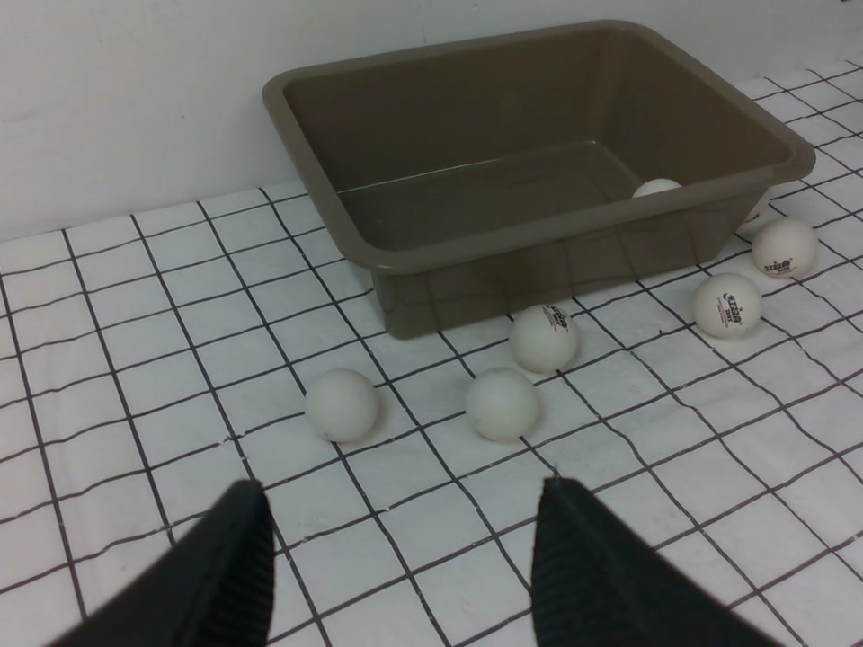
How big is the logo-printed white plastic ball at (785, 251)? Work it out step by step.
Physical size ≈ 3.9 cm
Edges: (785, 217), (785, 277)
Size in the image = 277 - 217 = 60 px
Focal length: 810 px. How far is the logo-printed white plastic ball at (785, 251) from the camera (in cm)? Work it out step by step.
Depth = focal length · physical size / size in the image = 810 · 3.9 / 60 = 52.6 cm
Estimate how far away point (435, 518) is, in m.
0.414
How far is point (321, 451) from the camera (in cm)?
44.4
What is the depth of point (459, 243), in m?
0.432
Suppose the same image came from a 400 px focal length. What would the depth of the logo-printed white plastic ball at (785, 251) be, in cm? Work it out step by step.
Depth = focal length · physical size / size in the image = 400 · 3.9 / 60 = 26.0 cm
